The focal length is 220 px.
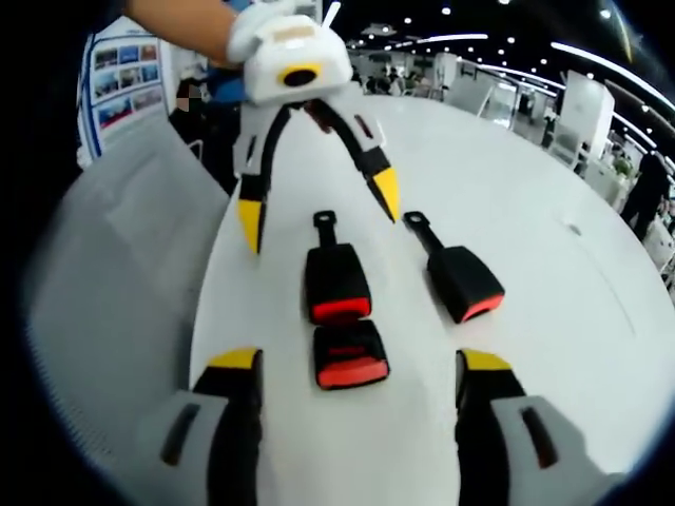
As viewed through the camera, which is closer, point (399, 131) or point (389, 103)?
point (399, 131)

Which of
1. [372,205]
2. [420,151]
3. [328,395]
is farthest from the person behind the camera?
[420,151]

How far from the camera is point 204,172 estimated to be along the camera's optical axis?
0.952ft

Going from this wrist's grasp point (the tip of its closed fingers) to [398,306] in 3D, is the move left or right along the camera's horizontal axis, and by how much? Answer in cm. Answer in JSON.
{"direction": "right", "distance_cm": 4.0}

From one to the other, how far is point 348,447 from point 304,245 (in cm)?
20.4

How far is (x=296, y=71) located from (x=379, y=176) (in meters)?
0.11

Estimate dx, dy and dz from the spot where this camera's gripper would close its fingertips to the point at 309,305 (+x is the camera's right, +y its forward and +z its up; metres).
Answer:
(-0.033, 0.041, 0.024)

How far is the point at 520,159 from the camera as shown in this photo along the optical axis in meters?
0.50

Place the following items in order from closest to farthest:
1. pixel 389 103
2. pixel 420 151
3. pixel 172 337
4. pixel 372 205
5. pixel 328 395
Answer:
pixel 328 395, pixel 172 337, pixel 372 205, pixel 420 151, pixel 389 103

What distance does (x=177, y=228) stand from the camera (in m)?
0.22

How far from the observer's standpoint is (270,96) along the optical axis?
4.57 inches

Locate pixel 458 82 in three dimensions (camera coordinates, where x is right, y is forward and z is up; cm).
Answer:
(83.8, 115.1, 132.1)

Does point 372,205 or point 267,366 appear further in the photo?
point 372,205

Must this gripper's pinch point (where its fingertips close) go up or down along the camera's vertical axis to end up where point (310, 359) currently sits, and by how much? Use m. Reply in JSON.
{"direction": "down", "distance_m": 0.020}

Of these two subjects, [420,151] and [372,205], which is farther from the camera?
[420,151]

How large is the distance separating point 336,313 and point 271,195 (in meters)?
0.24

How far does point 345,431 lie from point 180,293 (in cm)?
21.8

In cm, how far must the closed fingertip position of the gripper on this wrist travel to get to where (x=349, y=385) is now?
2.7

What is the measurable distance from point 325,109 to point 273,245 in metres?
0.16

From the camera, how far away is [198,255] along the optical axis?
248 millimetres

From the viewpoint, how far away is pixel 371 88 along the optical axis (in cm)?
406.2

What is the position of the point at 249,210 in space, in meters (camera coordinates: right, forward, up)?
(-0.083, 0.173, 0.039)

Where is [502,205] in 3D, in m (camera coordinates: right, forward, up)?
(0.260, 0.303, 0.086)

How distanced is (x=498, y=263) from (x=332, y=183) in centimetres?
26.5

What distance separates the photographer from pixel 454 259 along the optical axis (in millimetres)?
190

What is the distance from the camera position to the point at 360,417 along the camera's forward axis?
0.13 m

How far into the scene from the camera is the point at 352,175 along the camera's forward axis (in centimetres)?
36.0
